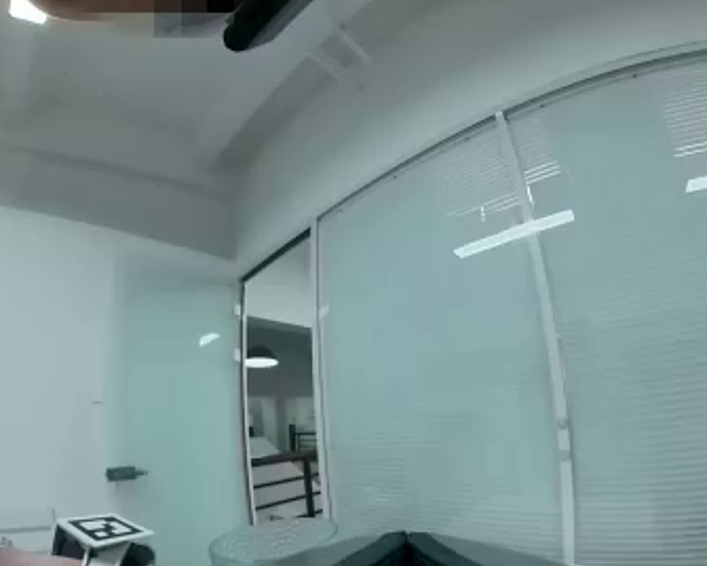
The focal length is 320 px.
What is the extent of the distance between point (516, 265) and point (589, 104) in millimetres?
708

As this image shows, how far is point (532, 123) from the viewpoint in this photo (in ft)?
3.777

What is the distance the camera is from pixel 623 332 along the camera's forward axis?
727 mm

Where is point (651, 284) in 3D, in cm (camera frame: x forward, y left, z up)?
(71.0, -84.7, 5.2)

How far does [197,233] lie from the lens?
2.489m

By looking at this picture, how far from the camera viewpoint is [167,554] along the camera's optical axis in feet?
4.659

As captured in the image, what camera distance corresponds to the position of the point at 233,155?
9.457ft

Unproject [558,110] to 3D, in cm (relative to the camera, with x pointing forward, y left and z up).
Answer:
(108.9, -74.9, 71.8)

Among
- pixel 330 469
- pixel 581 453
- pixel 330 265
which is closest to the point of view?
pixel 581 453

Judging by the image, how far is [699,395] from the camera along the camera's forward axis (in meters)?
0.518

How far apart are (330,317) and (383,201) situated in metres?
0.632

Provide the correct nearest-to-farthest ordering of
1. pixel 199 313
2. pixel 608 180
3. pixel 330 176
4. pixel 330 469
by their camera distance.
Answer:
pixel 608 180, pixel 330 469, pixel 330 176, pixel 199 313

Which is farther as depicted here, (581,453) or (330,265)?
(330,265)

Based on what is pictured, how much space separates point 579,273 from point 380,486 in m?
1.133

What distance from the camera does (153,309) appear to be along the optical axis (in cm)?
204.5

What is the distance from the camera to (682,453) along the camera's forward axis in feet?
1.623

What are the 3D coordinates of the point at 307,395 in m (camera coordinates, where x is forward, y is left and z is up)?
(2.144, 0.340, -0.769)

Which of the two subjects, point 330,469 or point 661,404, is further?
point 330,469

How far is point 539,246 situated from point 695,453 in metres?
0.802

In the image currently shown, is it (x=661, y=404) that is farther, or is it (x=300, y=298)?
(x=300, y=298)

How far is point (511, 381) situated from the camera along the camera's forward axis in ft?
3.054

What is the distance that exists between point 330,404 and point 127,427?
1298 millimetres

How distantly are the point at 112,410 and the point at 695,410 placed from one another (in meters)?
2.645
